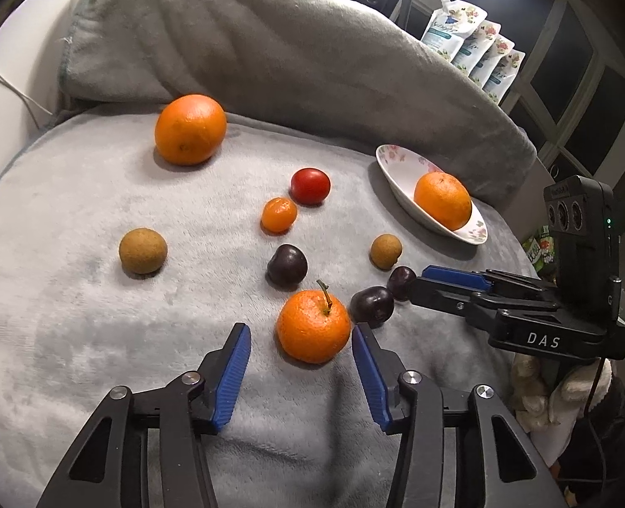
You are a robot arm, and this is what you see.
In camera coordinates, the point at (285, 169) has a depth of 23.8 cm.
Measured from the camera, the farther of the point at (170, 301) and the point at (271, 133) is the point at (271, 133).
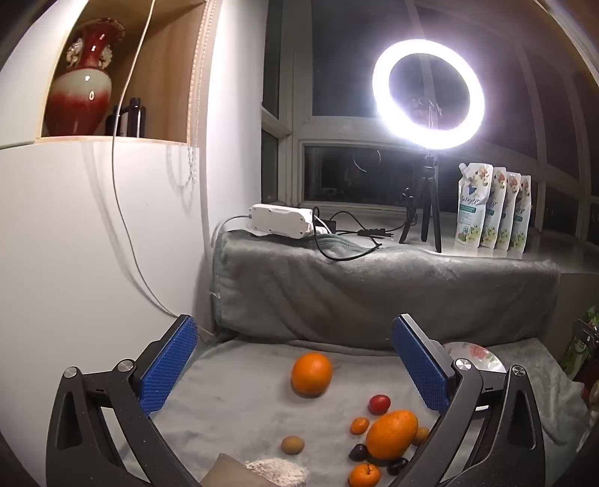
In camera coordinates, the point at (392, 73) has a depth of 37.2 cm.
Measured from the camera, the farther of the point at (271, 137) and the point at (188, 116) is the point at (271, 137).
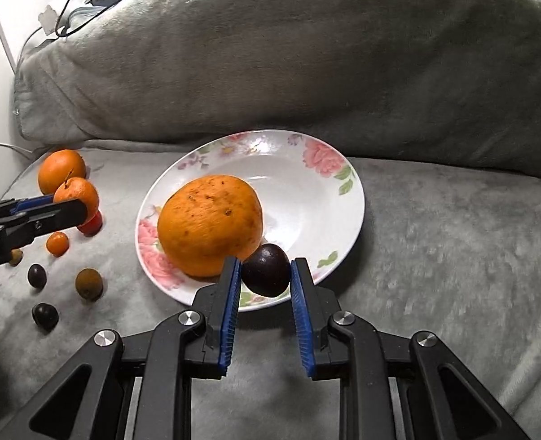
In camera coordinates, the point at (380, 408) has a depth of 4.8 cm.
Measured from the camera, the farther of the point at (105, 84) and the point at (217, 402) is the point at (105, 84).
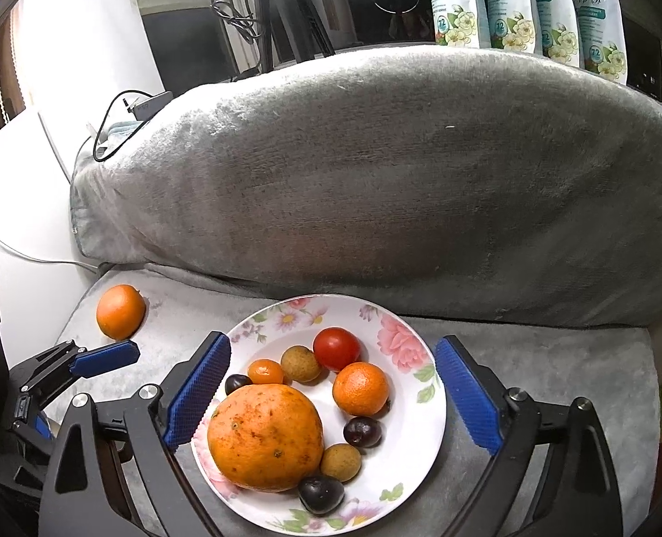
In camera coordinates, the point at (374, 434) has a depth of 14.2 cm.
Measured from the camera, the farther of the point at (349, 95) and the point at (254, 127) is the point at (254, 127).
